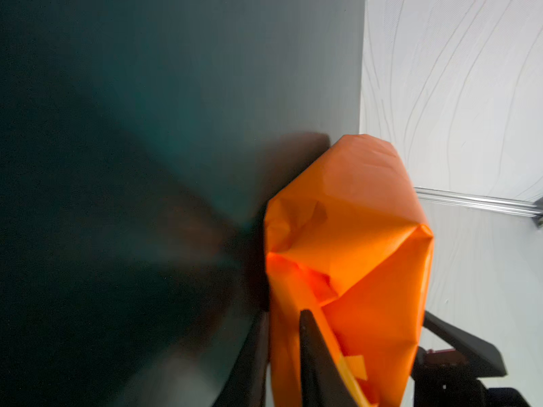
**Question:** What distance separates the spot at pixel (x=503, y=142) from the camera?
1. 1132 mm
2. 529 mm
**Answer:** 2

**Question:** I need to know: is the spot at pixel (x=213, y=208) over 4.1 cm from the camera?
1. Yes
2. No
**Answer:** 1

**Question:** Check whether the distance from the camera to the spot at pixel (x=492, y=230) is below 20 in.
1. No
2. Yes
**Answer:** 1

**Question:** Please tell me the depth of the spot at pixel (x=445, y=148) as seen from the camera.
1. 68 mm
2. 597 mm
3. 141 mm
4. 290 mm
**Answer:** 2

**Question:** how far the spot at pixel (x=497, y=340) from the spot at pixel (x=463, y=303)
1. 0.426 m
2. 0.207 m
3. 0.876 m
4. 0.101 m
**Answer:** 4

